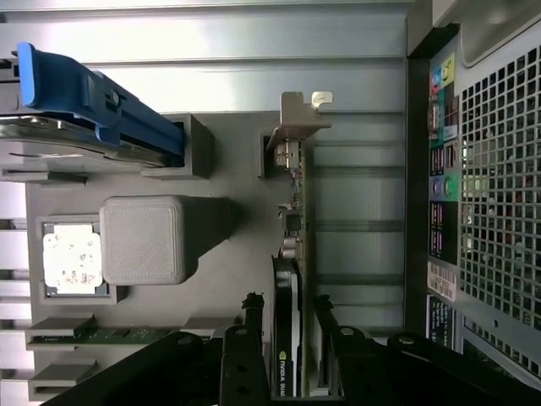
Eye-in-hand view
camera range to point (230, 320):
24 cm
the GPU at pixel (287, 339) depth value:
17 cm
further back: point (64, 243) or point (494, 337):
Point (64, 243)
